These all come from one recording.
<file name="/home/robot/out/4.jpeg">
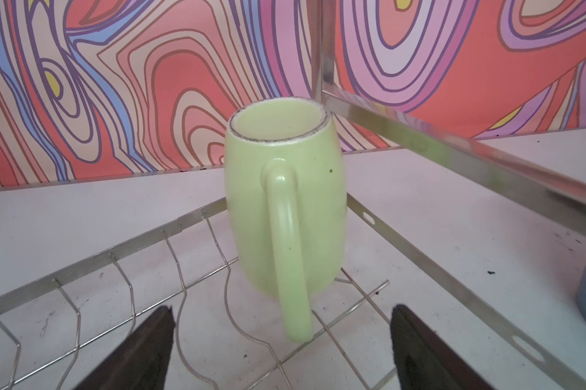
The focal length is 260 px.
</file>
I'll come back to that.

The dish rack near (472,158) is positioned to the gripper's right.
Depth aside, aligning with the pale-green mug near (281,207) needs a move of 1mm to the right and 19mm up.
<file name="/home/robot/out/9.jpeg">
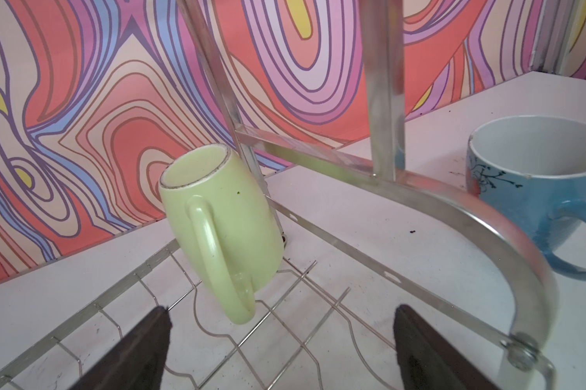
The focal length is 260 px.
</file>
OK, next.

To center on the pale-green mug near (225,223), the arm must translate left.
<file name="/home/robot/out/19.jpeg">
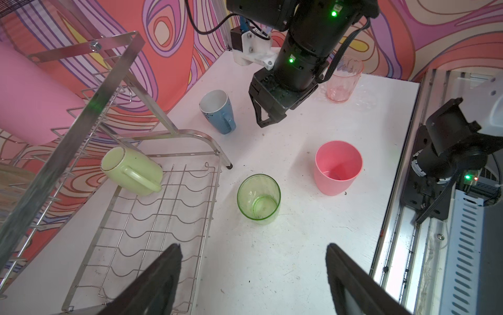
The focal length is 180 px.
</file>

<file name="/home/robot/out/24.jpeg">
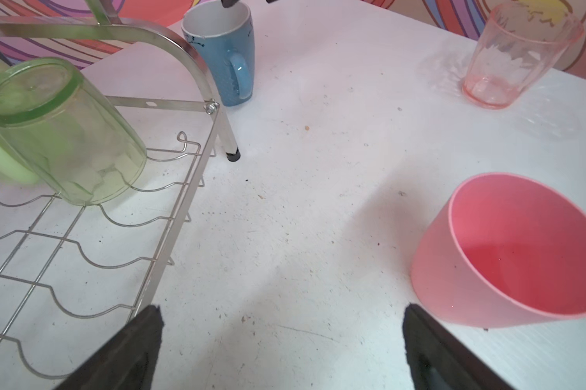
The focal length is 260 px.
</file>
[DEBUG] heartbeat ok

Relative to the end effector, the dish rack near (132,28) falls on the left.
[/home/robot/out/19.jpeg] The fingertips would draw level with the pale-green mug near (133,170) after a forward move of 255mm.
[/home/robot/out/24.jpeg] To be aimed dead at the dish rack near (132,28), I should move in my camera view up.
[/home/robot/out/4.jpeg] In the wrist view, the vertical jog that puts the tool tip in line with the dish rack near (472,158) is 43mm up.
